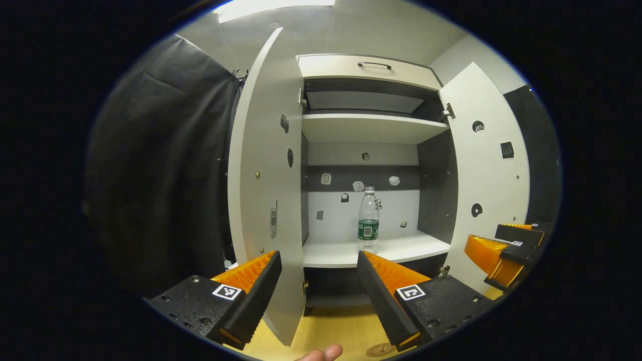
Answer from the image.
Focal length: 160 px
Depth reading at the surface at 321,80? Approx. 15.8 inches.
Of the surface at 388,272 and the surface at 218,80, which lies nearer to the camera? The surface at 388,272.
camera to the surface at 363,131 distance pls Approx. 19.7 inches.
